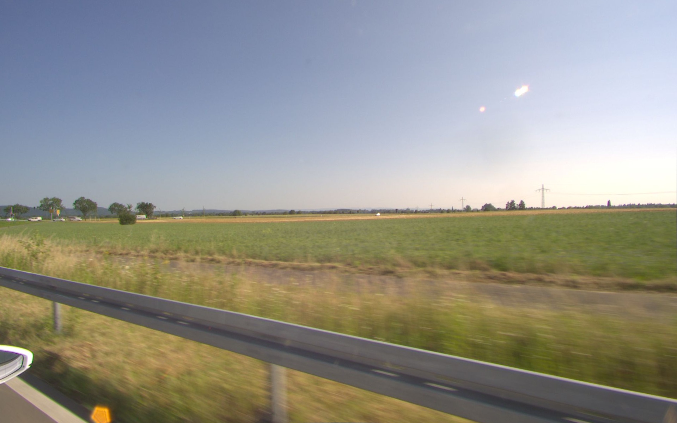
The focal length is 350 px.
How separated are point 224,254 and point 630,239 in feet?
54.7

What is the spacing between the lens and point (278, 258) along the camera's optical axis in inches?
519

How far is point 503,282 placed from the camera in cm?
808

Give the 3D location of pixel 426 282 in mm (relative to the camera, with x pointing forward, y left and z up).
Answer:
(8457, -2148, -1526)

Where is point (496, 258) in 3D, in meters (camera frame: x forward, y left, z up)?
(9.37, -4.27, -1.06)

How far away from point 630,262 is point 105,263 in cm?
1364

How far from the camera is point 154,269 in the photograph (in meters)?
7.88

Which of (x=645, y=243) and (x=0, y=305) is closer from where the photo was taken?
(x=0, y=305)

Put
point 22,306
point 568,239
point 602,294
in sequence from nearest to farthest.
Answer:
point 22,306 < point 602,294 < point 568,239

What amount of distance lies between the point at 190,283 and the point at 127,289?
5.89 ft

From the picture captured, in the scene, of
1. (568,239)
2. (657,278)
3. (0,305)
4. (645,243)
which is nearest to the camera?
(0,305)

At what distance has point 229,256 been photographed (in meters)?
14.1

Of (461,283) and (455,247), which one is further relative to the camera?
(455,247)

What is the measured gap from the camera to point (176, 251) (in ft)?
53.2

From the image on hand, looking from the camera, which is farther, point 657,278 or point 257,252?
point 257,252

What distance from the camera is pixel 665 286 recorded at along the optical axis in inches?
269

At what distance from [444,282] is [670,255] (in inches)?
266

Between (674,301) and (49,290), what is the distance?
32.7ft

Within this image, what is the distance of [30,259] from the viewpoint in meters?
10.3

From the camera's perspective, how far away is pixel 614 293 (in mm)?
6910

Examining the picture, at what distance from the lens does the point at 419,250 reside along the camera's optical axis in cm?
1293

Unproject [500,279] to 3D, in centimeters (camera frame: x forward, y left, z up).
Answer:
(824, -384, -139)

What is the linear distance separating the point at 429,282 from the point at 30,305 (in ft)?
26.6
